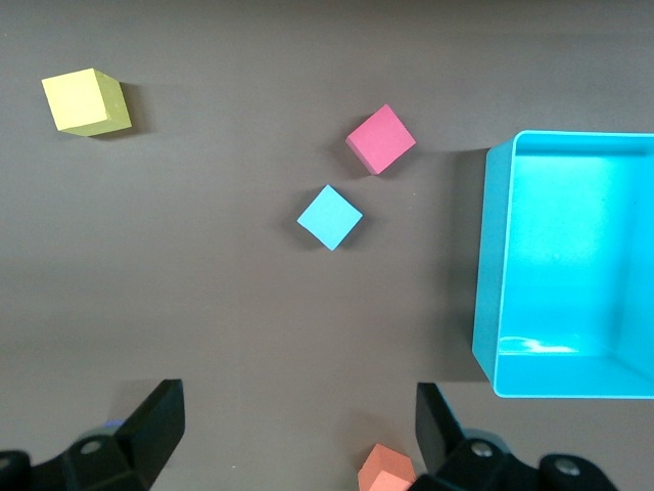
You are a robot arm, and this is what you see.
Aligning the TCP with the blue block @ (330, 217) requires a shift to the right.
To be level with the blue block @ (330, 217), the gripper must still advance 33.4 cm.
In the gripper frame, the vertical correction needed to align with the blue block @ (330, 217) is 5.8 cm up.
